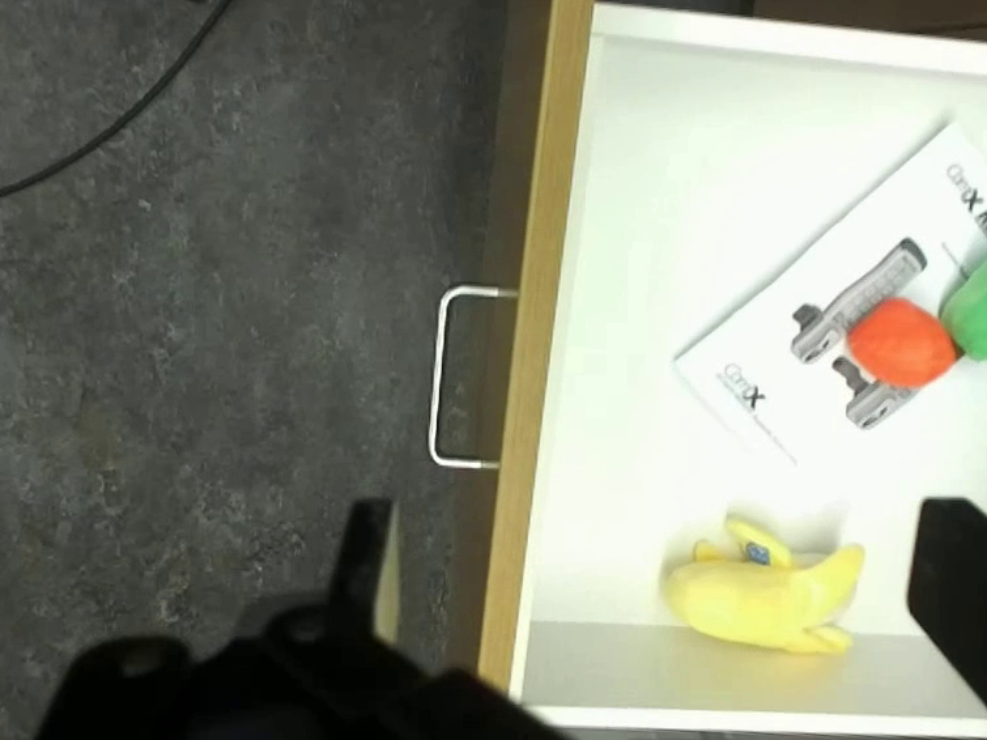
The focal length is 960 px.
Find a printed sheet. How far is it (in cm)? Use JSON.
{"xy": [802, 354], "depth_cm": 58.6}
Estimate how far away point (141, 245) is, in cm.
123.5
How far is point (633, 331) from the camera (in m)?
0.58
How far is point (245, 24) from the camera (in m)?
1.16
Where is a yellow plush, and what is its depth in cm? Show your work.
Pixel: (762, 595)
Edge pixels: (672, 565), (847, 606)
Apparent span = √((847 - 672)² + (606 - 565)²) = 180 px
True span ≈ 11.0 cm
Distance = focal length · true span / apparent span = 960 · 11.0 / 180 = 58.7 cm
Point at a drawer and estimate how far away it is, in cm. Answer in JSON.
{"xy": [656, 171], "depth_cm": 54.4}
